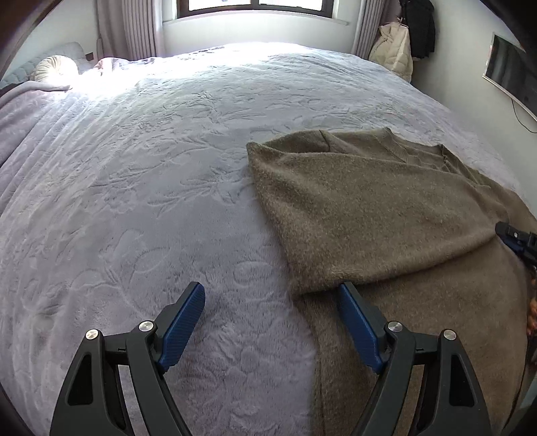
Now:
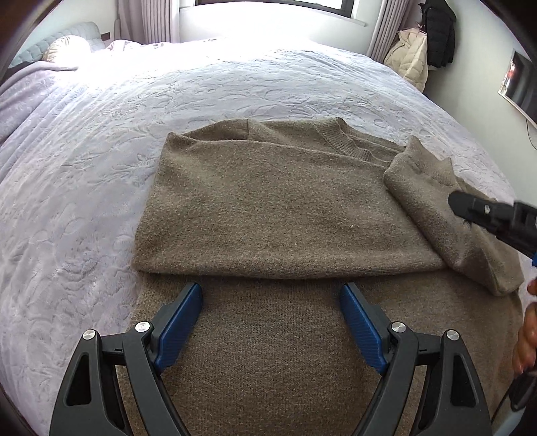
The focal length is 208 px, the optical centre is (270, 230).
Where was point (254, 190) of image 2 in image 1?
[371, 200]
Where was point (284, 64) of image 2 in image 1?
[301, 72]
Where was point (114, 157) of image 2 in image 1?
[174, 171]
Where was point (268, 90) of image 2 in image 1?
[308, 99]
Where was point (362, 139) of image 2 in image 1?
[407, 146]
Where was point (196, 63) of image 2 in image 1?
[207, 73]
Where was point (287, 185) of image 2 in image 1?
[389, 193]
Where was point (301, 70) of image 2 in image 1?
[321, 78]
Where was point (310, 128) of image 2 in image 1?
[373, 139]
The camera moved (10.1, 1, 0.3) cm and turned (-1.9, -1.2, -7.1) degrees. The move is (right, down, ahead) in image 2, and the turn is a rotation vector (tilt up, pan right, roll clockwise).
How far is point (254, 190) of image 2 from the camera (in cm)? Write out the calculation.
In image 1: (371, 200)
Lens distortion: too large to triangulate
Estimated depth ≈ 15.1 cm
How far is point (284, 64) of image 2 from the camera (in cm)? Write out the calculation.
In image 1: (301, 72)
Lens distortion: too large to triangulate
Estimated depth ≈ 40.1 cm
